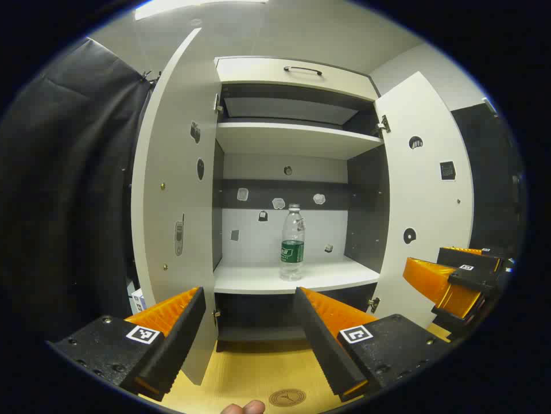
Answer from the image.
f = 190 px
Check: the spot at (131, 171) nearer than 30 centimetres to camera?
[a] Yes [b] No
b
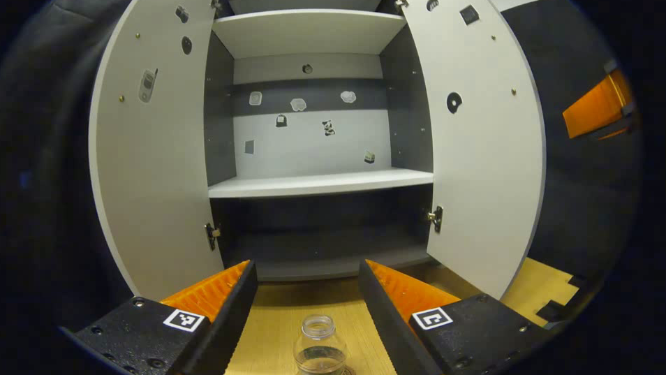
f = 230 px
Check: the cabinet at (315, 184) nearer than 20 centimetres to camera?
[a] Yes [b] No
b
